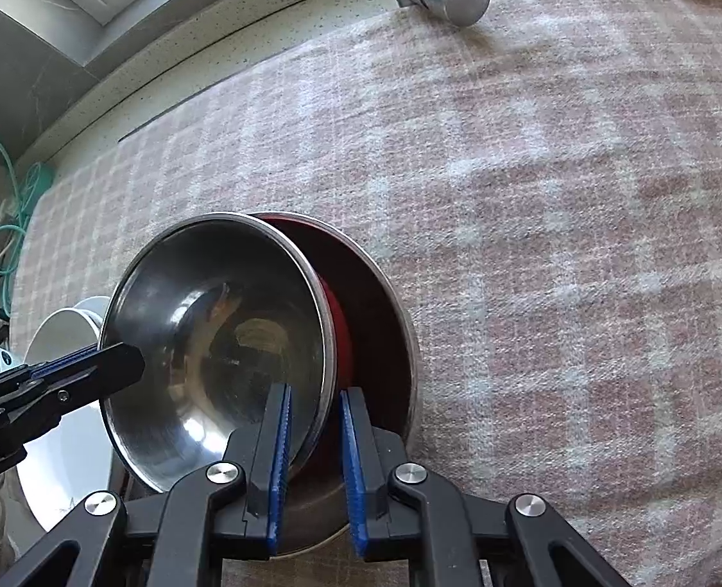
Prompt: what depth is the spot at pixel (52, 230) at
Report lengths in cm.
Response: 38.3 centimeters

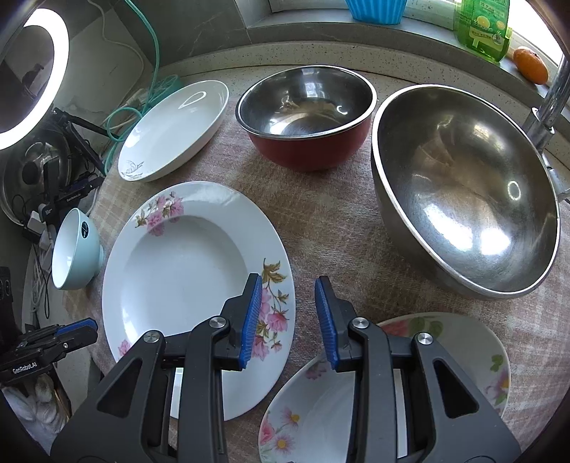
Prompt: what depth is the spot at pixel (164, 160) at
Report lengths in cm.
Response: 24.6 centimeters

